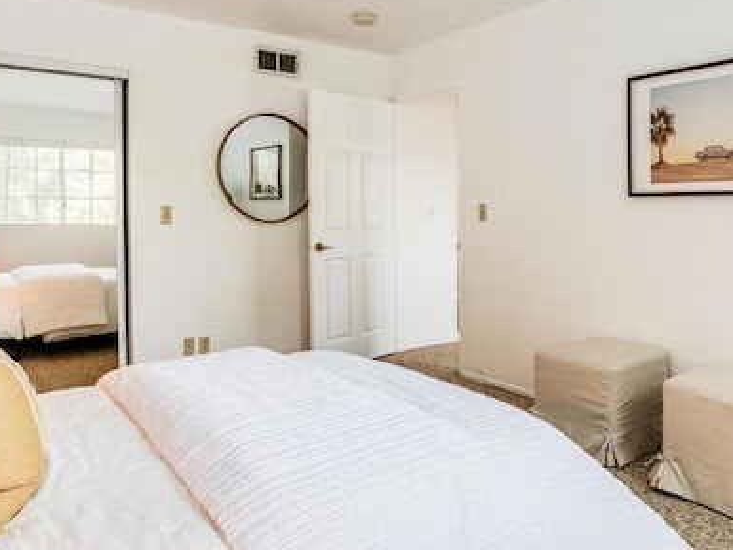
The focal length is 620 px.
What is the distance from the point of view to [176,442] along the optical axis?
1.57m

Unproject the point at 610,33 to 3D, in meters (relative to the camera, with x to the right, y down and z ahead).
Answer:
(1.31, -1.30, 3.12)

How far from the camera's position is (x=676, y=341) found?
2.94 meters

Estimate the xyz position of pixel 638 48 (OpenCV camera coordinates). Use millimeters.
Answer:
(1412, -1174, 2993)

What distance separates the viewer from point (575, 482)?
57.2 inches

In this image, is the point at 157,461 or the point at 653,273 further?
the point at 653,273

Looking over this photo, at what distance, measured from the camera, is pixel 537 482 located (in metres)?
1.39

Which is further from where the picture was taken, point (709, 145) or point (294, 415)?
point (709, 145)

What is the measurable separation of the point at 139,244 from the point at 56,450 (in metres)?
2.50

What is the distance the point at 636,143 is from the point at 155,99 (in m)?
2.91

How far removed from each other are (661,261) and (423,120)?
254 cm

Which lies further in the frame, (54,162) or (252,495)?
(54,162)

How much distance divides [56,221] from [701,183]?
3.66m

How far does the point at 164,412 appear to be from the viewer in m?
1.71

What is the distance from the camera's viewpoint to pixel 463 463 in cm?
135

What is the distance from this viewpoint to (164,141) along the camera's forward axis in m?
4.04

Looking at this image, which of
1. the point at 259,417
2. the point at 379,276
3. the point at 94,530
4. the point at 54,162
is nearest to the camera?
the point at 94,530

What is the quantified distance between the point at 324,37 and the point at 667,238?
2746 millimetres

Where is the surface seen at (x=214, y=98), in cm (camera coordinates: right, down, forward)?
(-100, -119, 418)

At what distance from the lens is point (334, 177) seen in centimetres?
447

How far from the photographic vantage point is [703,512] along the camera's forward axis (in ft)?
7.63

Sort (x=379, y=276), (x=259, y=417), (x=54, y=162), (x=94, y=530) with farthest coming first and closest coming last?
(x=379, y=276), (x=54, y=162), (x=259, y=417), (x=94, y=530)

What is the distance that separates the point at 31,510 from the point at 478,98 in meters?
3.41
